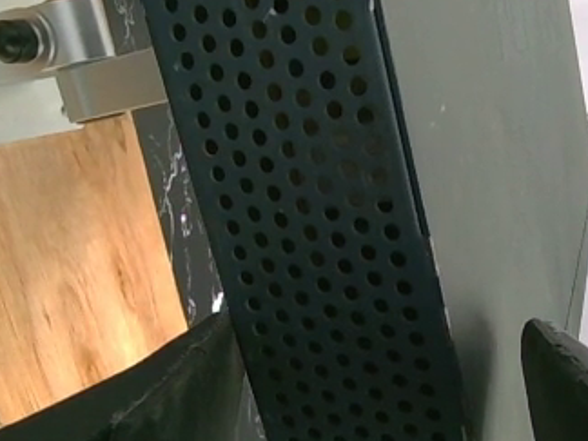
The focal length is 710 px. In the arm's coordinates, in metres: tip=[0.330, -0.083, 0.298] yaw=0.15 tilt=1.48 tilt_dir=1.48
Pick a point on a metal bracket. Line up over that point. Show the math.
Metal bracket: at (24, 62)
Spot straight below the gripper: (383, 332)
Error right in the picture ~ 0.084 m, ignoring height (the point only appears left of the landing spot because of the viewpoint)
Error up in the picture ~ 0.202 m
Picture right, in the arm's axes = (cos(yaw), sin(yaw)) = (cos(0.15), sin(0.15)) = (0.989, 0.149)
Picture up, in the arm's axes = (-sin(yaw), cos(yaw)) = (-0.149, 0.989)
Move = error right * picture right + error up * picture up = 0.084 * (0.989, 0.149) + 0.202 * (-0.149, 0.989) = (0.053, 0.212) m
Goal = tip + move = (0.330, -0.083) + (0.053, 0.212) = (0.383, 0.129) m
Distance to move = sqrt(0.053**2 + 0.212**2) = 0.219 m
Lined up already (within 0.02 m)? 0.219 >= 0.02, so no
